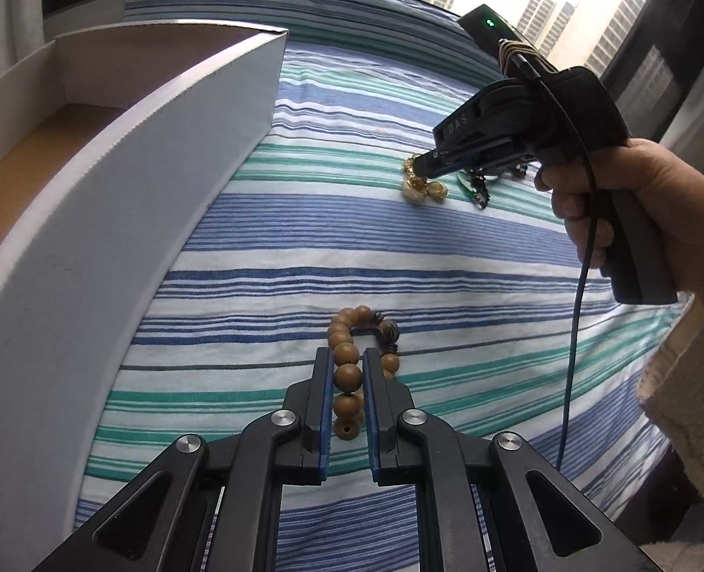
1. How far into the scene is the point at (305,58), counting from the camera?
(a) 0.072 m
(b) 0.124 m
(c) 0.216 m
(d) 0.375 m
(d) 0.375 m
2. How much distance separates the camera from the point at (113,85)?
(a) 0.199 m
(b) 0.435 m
(a) 0.199 m
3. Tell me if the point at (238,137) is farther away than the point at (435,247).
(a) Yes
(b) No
(b) No
